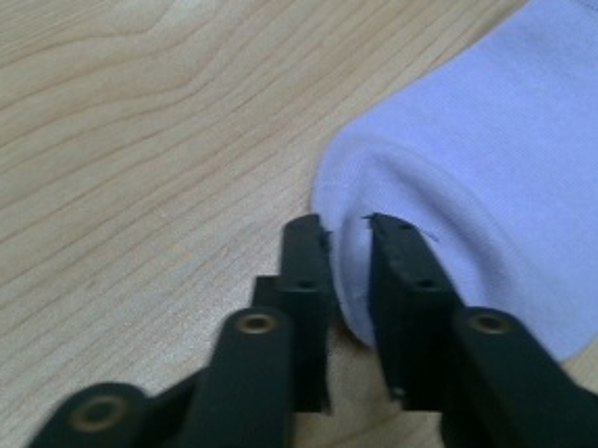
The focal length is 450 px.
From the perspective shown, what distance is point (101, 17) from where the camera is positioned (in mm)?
141

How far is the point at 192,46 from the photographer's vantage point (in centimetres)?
13.9

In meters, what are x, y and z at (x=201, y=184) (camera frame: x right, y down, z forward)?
(-0.026, -0.011, 0.121)

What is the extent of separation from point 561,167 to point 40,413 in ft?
0.483

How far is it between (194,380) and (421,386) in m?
0.038

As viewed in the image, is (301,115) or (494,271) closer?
(494,271)

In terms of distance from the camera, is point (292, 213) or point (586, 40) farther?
point (586, 40)

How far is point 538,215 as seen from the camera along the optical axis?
0.123 metres

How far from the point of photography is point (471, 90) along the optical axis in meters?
0.140

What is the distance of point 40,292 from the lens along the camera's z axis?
106mm

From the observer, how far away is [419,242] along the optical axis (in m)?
0.086

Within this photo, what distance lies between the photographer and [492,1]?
0.518ft

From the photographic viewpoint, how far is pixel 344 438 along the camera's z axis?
0.099 meters

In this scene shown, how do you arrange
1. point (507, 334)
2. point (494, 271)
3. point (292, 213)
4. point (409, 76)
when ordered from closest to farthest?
point (507, 334), point (494, 271), point (292, 213), point (409, 76)

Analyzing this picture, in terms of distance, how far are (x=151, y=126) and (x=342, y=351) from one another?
80 mm

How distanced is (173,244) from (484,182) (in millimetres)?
85

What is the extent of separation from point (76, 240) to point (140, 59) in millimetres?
59

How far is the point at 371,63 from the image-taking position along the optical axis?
14.2 centimetres

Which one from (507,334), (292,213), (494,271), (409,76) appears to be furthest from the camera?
(409,76)

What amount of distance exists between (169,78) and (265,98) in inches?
1.14

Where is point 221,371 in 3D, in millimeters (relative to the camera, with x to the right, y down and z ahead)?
(-10, 20, 60)

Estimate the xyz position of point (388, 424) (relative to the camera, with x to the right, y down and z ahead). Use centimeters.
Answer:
(2.0, 4.5, 10.1)

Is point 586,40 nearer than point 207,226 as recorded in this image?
No
